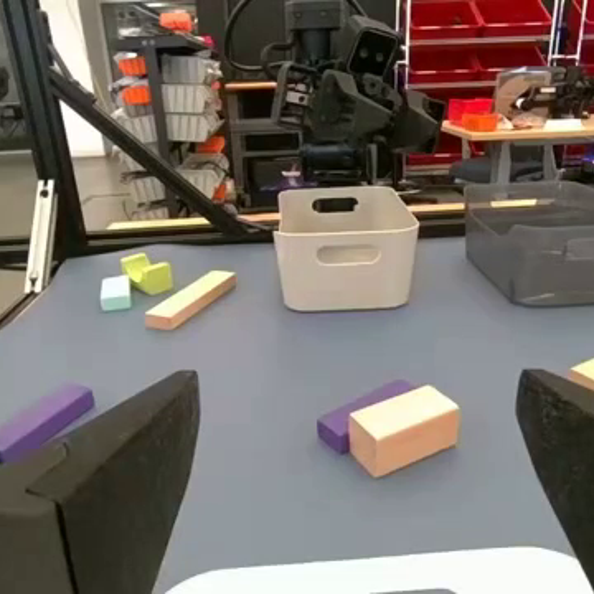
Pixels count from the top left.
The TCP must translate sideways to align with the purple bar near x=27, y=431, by 18.8 cm left.
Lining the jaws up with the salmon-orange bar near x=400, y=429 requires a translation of 4.4 cm right and 12.0 cm down.
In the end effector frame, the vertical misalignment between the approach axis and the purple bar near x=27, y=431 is 14.2 cm down.
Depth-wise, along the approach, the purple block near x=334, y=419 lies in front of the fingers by 19.1 cm.
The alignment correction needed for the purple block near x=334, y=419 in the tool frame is 0.8 cm right and 13.1 cm down.
